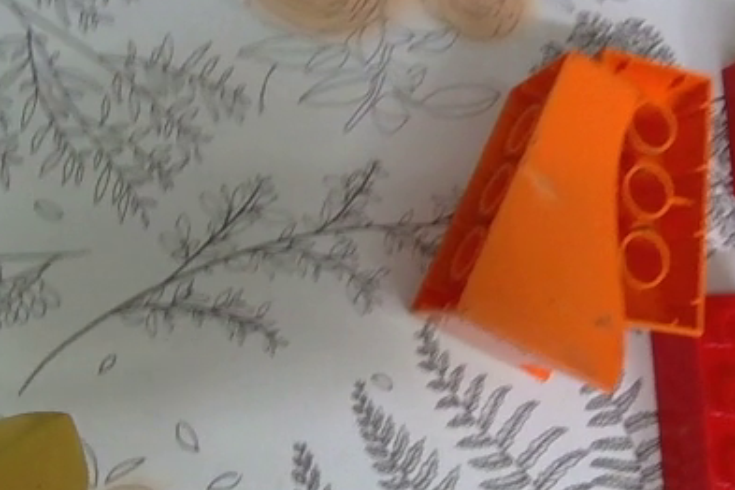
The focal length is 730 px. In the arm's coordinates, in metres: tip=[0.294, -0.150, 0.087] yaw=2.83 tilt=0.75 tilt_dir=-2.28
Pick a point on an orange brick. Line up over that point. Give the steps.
Orange brick: pixel (563, 221)
Where the gripper would land: (331, 402)
Gap right in the image ≈ 0.041 m
Gap up in the image ≈ 0.036 m
Image right, in the arm's axes = (cos(yaw), sin(yaw)) = (cos(2.83), sin(2.83)) = (-0.952, 0.307)
Image up, in the arm's axes = (-sin(yaw), cos(yaw)) = (-0.307, -0.952)
Move = gap right × image right + gap up × image up = 0.041 × (-0.952, 0.307) + 0.036 × (-0.307, -0.952) = (-0.050, -0.022) m
Target = tip + move = (0.294, -0.150) + (-0.050, -0.022) = (0.244, -0.172) m
Distance to move = √((-0.050)² + (-0.022)²) = 0.055 m
Lined up before moving (within 0.02 m)? 0.055 ≥ 0.02, so no
